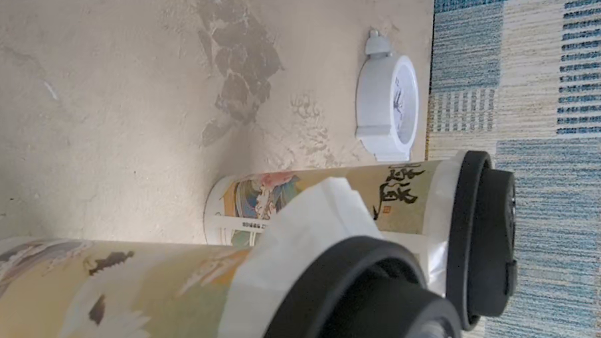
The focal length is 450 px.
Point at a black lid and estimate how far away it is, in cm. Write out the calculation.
Location: (481, 234)
Endpoints: (449, 239), (513, 242)
Size in the image = √((513 - 449)² + (242 - 239)²) = 64 px
Real size ≈ 3.2 cm
Distance from the camera = focal length × real size / size in the image = 450 × 3.2 / 64 = 22.5 cm
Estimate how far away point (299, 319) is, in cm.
8.8
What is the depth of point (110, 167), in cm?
23.7
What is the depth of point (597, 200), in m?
0.664
